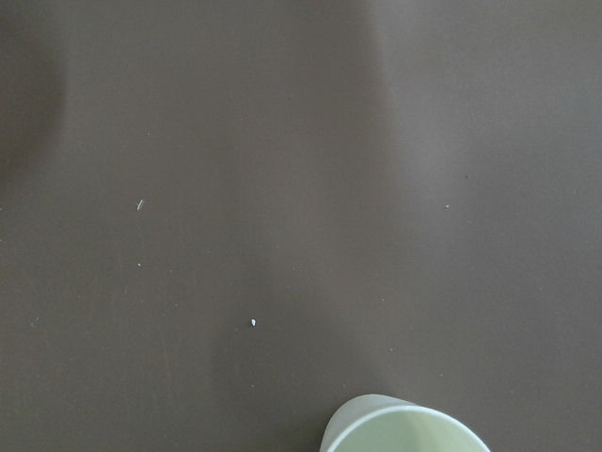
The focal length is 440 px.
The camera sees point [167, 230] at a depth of 272 millimeters.
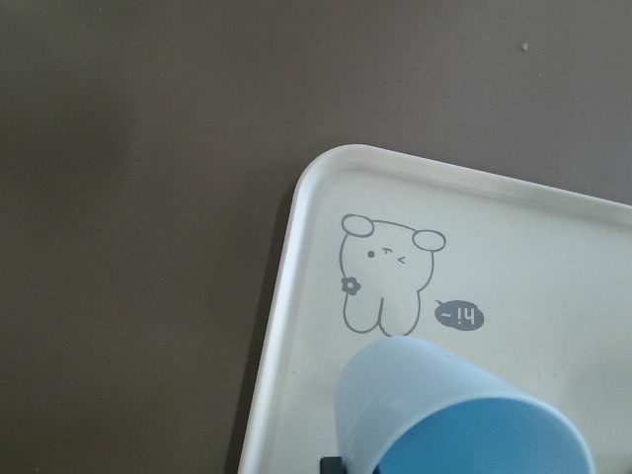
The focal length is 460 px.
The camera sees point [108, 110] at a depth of 246 millimeters.
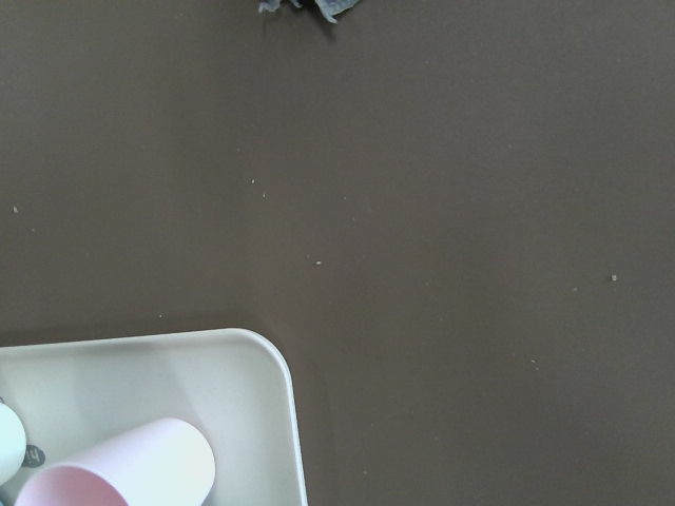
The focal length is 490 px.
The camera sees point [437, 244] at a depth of 260 millimeters.
